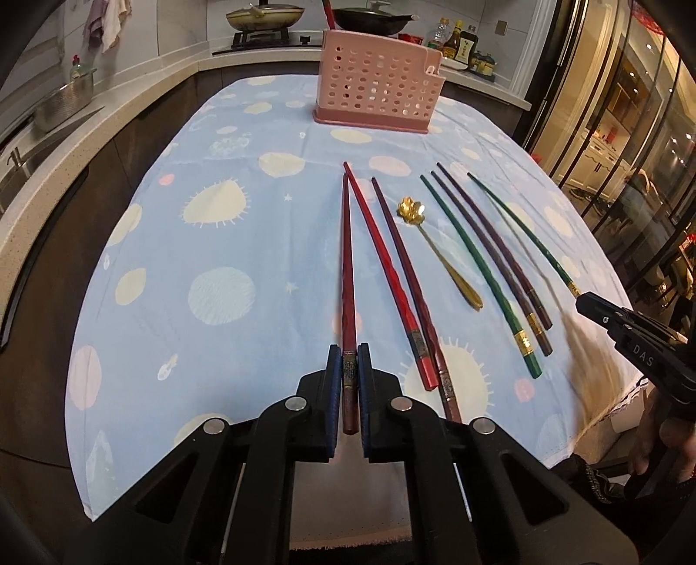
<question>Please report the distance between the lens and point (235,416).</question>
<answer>4.9 inches.</answer>
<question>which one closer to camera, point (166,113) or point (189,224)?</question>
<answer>Point (189,224).</answer>
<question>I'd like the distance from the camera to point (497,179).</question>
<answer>12.9 inches.</answer>
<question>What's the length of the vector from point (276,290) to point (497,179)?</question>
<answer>13.5 inches.</answer>
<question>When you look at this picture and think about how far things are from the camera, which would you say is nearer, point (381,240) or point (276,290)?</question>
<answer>Point (276,290).</answer>
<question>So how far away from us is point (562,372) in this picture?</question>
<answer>6.5 inches.</answer>
